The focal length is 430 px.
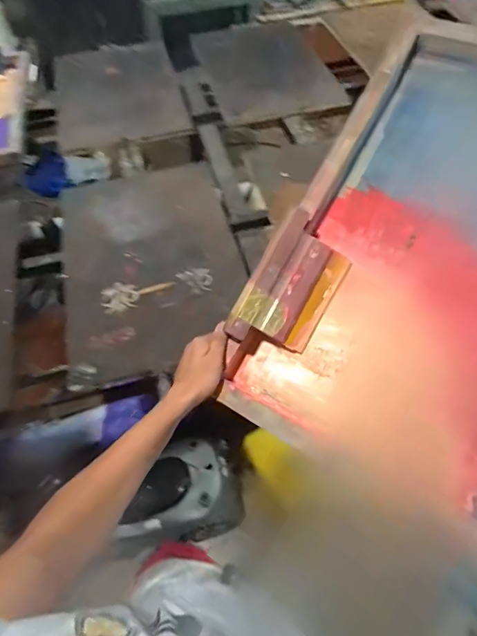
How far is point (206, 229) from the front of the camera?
40.91 inches

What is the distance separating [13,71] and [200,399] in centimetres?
157.2

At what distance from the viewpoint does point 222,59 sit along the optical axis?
180.6 centimetres

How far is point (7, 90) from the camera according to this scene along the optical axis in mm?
1566

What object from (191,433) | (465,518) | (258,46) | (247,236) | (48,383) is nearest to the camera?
(465,518)

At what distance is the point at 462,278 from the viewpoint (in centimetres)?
60.0

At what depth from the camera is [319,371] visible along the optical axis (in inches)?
23.44

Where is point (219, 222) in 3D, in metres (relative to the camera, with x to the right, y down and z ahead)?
(-0.046, -0.232, 1.045)

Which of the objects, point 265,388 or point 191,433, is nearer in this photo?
point 265,388

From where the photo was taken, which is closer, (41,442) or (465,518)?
(465,518)

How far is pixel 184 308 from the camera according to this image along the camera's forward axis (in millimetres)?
935

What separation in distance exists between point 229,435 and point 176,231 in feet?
2.63

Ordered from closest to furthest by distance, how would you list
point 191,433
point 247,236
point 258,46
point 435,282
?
point 435,282 → point 247,236 → point 191,433 → point 258,46

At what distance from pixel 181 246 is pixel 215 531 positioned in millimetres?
1009

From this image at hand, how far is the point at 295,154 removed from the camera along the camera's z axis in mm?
1316

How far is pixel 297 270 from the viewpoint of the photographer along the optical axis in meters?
0.59

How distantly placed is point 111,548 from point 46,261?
2.858ft

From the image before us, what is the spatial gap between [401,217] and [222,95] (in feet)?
5.01

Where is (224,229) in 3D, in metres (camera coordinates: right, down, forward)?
(-0.035, -0.220, 1.059)

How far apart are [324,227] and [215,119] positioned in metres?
0.97

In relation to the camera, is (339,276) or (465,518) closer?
(465,518)

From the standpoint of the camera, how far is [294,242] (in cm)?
58.8

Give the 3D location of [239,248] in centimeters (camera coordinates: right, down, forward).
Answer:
(0.3, -18.1, 111.4)
